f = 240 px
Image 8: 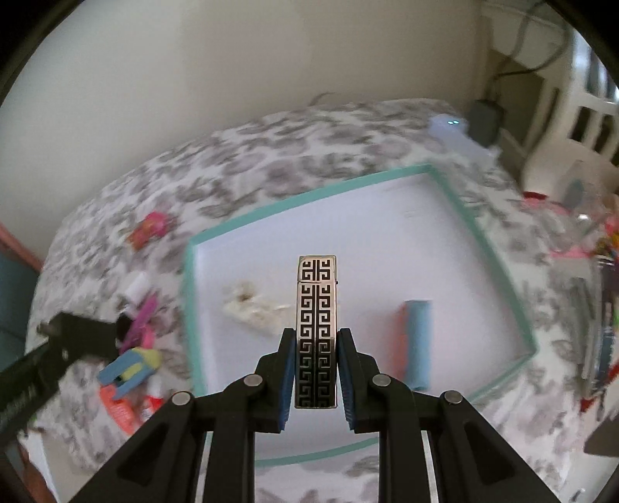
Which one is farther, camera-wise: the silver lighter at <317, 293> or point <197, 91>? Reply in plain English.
Checking the silver lighter at <317, 293> against point <197, 91>, the farther from the camera turns out to be point <197, 91>.
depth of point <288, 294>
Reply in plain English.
The distance between the lens and point <288, 294> is 22.2cm.
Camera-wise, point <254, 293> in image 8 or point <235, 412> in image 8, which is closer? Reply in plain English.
Of point <254, 293> in image 8 and point <235, 412> in image 8, the shallower in depth is point <235, 412> in image 8.
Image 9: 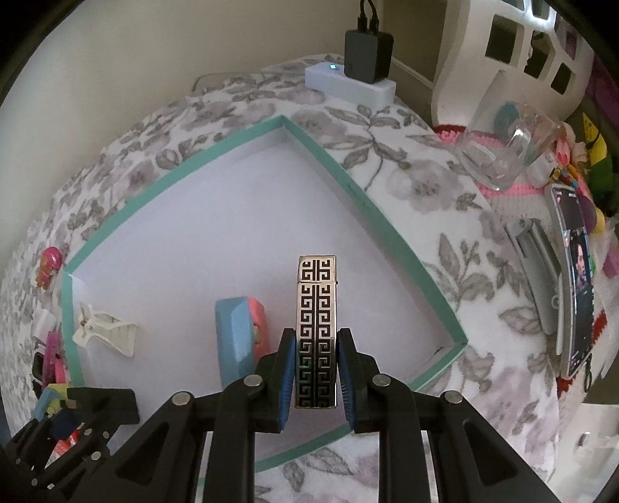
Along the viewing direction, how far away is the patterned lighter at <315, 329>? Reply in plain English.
The depth of the patterned lighter at <315, 329> is 11.4cm.
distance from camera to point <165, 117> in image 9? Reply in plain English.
The estimated depth of point <165, 117> in image 9 from the camera is 27.0cm.
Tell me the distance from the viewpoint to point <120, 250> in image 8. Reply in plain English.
The range from the camera to point <120, 250> in image 8 is 30.9cm.
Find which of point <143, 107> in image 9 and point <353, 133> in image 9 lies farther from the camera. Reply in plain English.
Comparing how far point <143, 107> in image 9 and point <353, 133> in image 9 are from the camera, the farther is point <143, 107> in image 9.
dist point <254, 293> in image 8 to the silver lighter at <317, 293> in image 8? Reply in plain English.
Measured point to point, point <254, 293> in image 8 and the silver lighter at <317, 293> in image 8 are 7.6cm apart.
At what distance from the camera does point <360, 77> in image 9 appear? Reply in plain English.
The z-distance from the camera to point <360, 77> in image 9 is 20.0cm.
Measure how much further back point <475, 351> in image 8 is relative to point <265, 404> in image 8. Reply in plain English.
The depth of point <475, 351> in image 8 minus the depth of point <265, 404> in image 8 comes out to 9.9cm.
